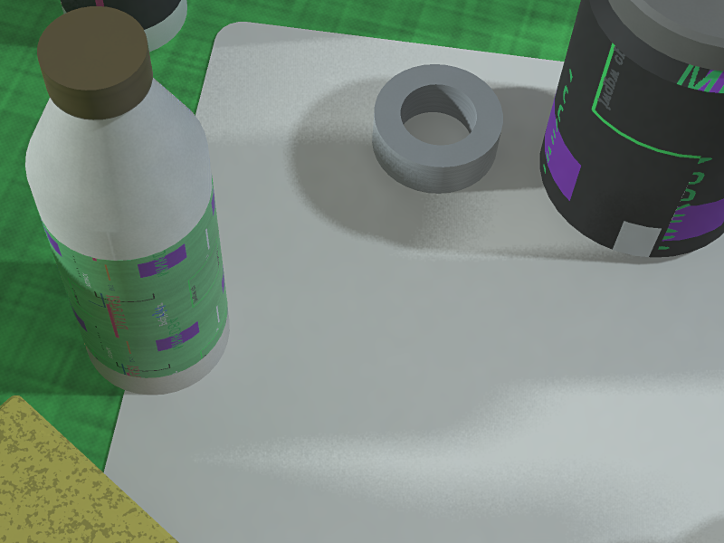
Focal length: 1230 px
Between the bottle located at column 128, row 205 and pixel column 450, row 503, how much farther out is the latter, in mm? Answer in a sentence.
It's 85 mm farther away.

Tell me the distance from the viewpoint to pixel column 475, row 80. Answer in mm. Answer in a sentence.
The depth is 523 mm.

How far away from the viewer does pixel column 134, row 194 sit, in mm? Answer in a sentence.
It's 360 mm away.

